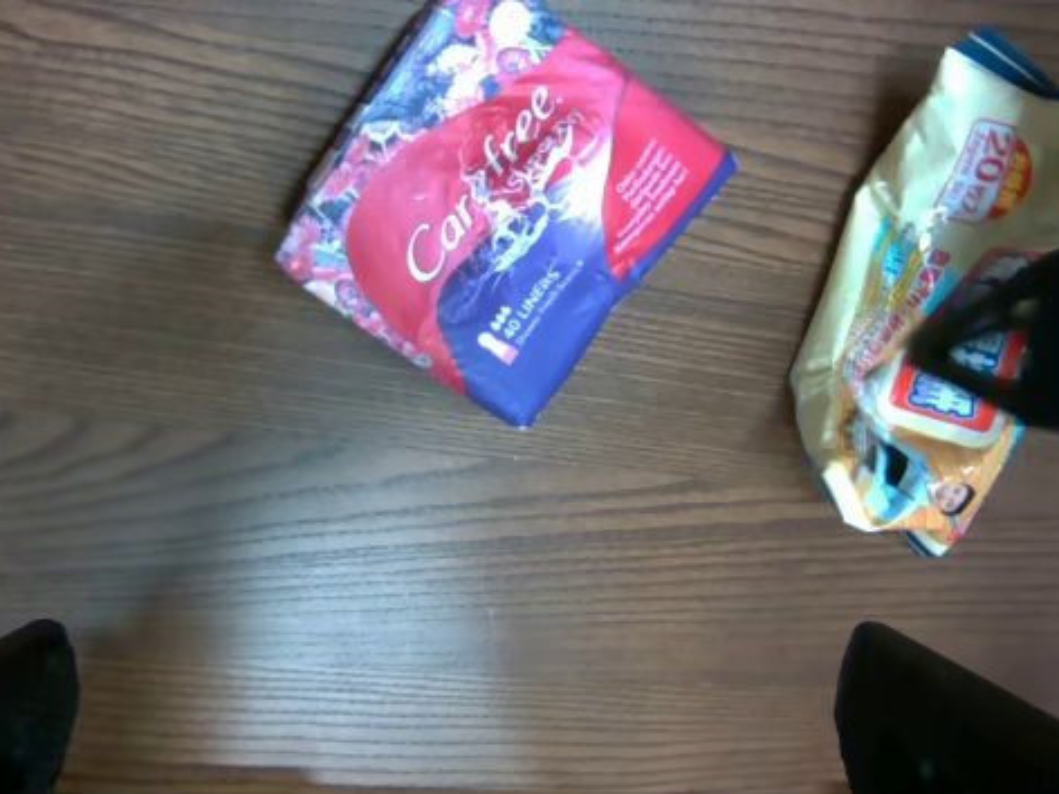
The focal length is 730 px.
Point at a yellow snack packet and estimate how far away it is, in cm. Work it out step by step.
Position in the image: (977, 198)
Edges: (843, 516), (1048, 79)
Apparent size = √((1048 − 843)² + (516 − 79)²) = 483 px
Actual size ≈ 20.0 cm
Distance = focal length × actual size ÷ apparent size = 730 × 20.0 ÷ 483 = 30.2 cm
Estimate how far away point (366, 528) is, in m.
0.349
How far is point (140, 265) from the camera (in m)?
0.302
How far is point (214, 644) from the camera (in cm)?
35.7
